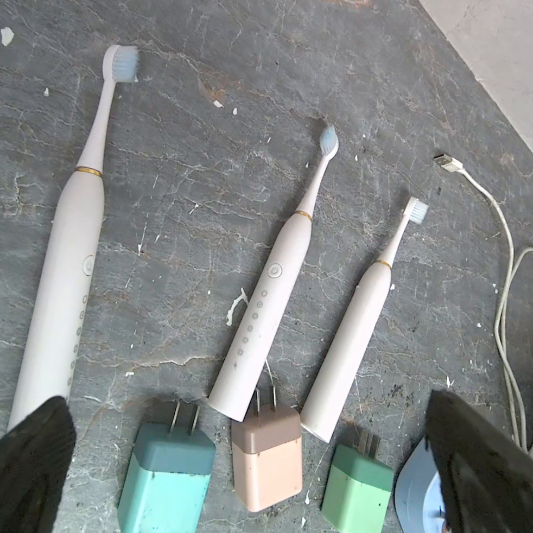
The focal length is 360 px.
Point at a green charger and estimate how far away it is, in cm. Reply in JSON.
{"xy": [360, 481], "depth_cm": 25.2}
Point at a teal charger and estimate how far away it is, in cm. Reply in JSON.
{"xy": [172, 456], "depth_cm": 19.6}
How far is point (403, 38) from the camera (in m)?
0.392
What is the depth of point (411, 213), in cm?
33.1
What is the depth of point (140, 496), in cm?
18.8
